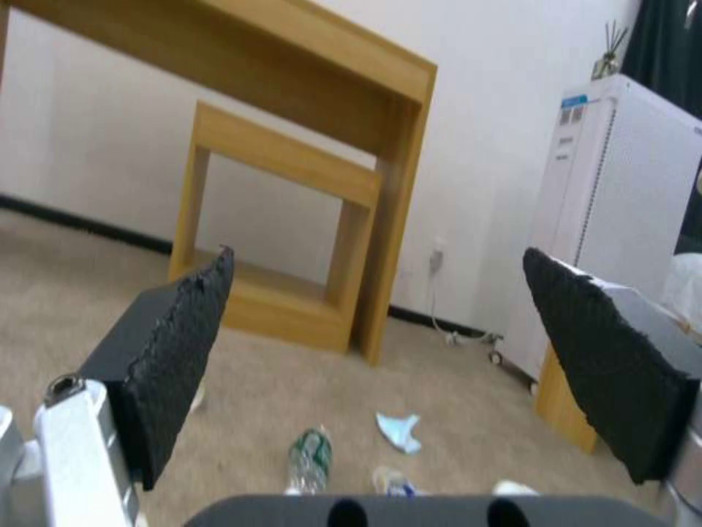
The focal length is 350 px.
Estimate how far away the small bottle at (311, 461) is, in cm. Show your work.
Physical size: about 7.8 cm
Opposite edges: (289, 459), (330, 463)
Size in pixels = sqrt((330 - 289)^2 + (463 - 459)^2) = 41 px
Distance from the camera = focal length * physical size / size in pixels = 350 * 7.8 / 41 = 66.6 cm
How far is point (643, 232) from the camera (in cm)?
151.3
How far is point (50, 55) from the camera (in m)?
1.450
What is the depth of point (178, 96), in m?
1.592
